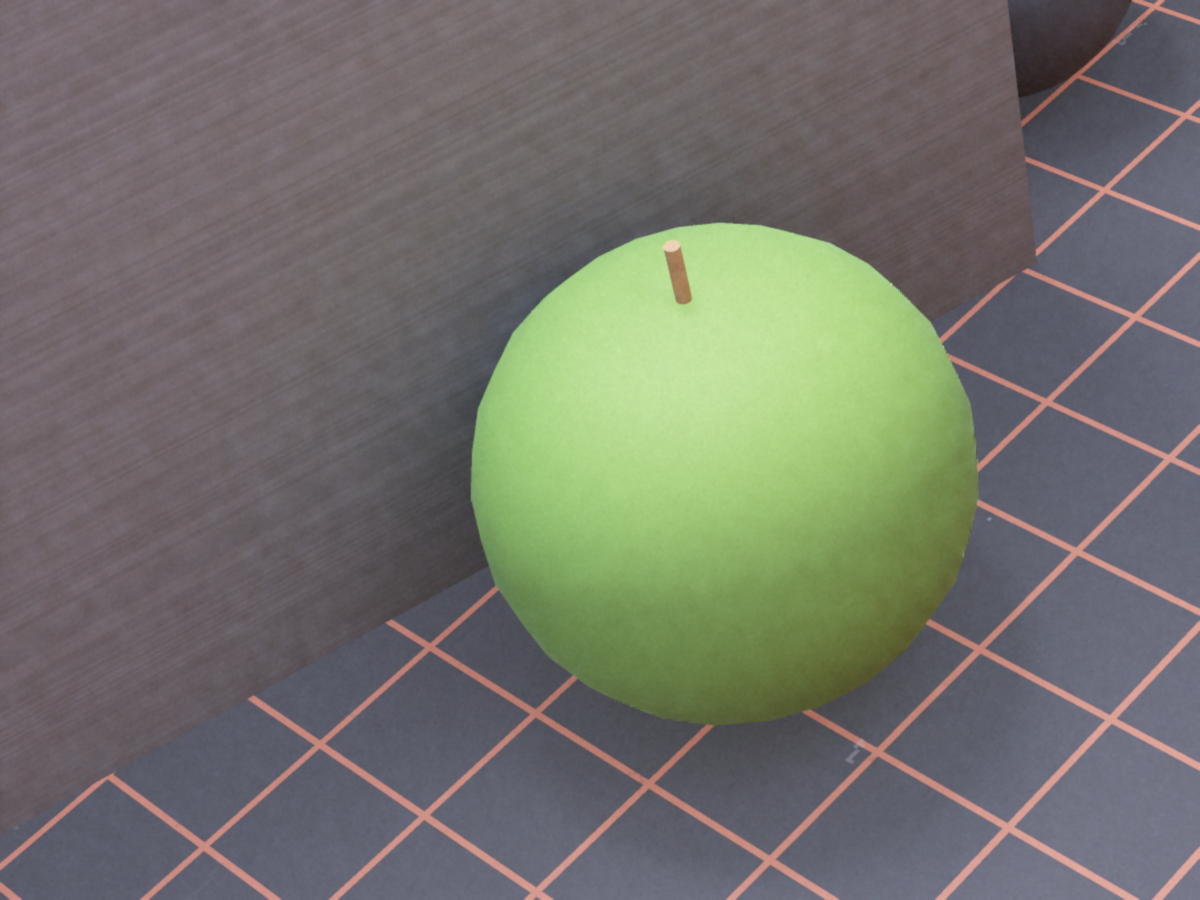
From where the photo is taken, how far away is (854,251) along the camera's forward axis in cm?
48.1

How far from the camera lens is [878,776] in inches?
16.89

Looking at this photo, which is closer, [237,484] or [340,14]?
[340,14]

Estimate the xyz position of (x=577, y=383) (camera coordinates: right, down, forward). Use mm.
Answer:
(-3, -10, 404)

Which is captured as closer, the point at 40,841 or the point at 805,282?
the point at 805,282

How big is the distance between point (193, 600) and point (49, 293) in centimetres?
6.7

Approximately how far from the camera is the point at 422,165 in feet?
1.392

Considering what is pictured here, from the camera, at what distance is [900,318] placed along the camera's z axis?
41.3 cm

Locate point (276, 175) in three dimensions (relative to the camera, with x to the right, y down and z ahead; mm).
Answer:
(-48, -41, 412)

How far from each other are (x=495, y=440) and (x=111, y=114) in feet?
0.242

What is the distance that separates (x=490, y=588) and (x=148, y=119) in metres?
0.115

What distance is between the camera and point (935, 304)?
0.499m

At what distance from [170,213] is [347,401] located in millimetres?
50

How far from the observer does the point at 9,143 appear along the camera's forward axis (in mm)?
386

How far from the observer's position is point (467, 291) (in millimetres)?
442

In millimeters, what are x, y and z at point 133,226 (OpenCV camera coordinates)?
(-68, -32, 404)

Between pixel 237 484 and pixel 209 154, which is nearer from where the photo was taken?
pixel 209 154

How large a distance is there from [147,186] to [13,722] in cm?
9.6

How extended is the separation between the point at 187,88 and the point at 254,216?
1.00 inches

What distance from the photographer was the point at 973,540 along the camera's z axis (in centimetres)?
46.0

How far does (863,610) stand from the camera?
404 millimetres
